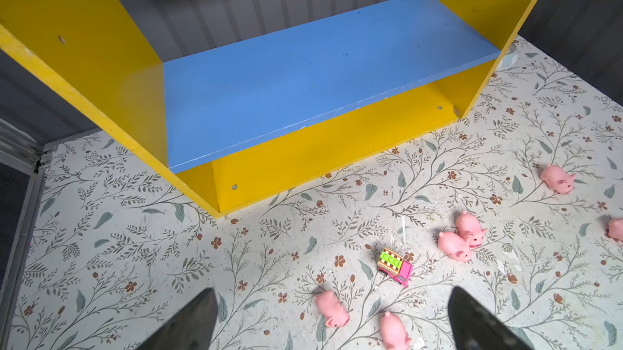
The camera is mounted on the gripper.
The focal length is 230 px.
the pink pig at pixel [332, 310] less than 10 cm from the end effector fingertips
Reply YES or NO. NO.
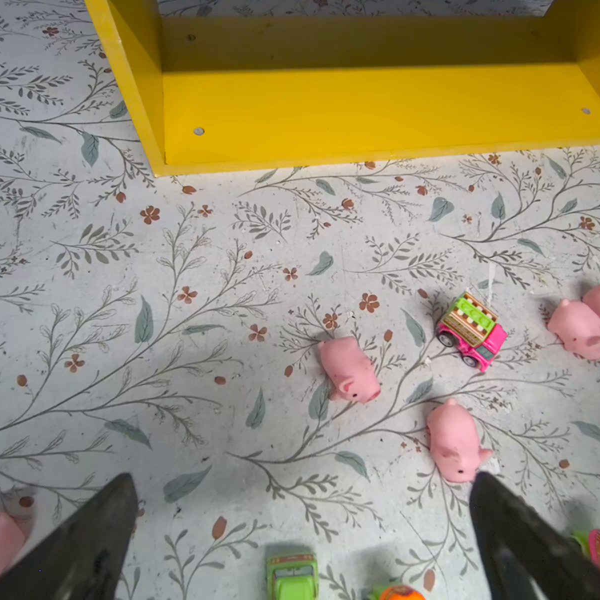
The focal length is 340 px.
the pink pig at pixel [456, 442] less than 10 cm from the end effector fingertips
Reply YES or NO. NO.
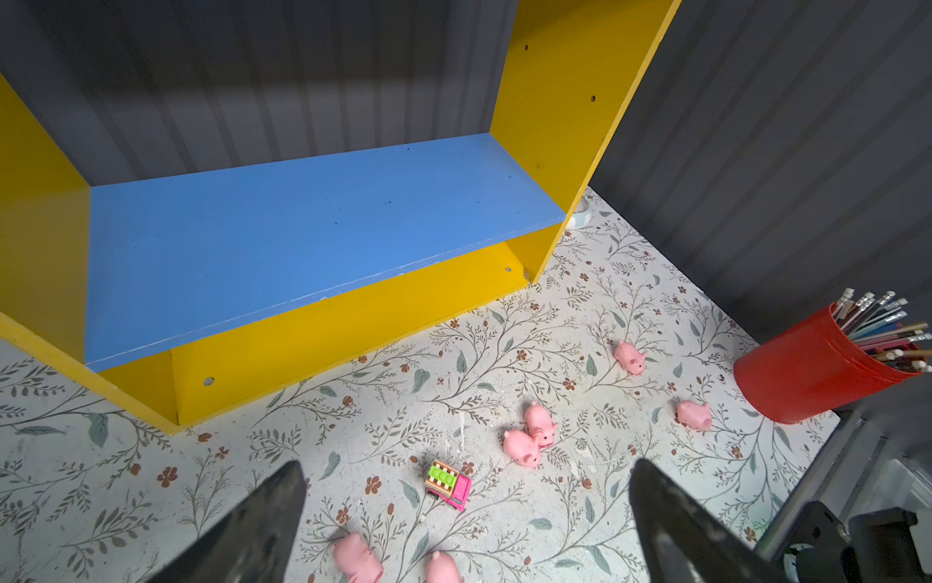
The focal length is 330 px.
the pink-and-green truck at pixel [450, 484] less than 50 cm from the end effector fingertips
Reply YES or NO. YES.
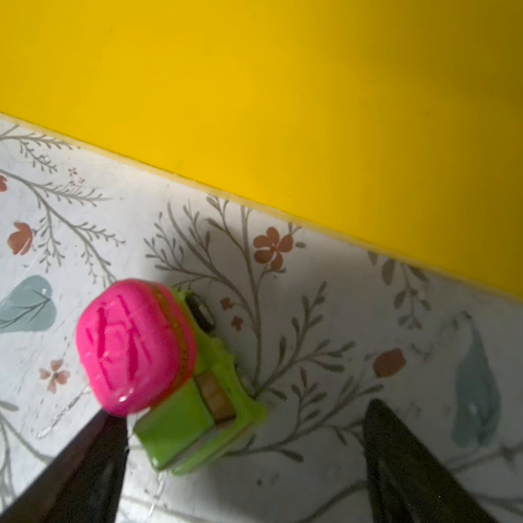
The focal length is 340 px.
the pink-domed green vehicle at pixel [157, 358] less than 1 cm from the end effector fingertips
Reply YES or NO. NO.
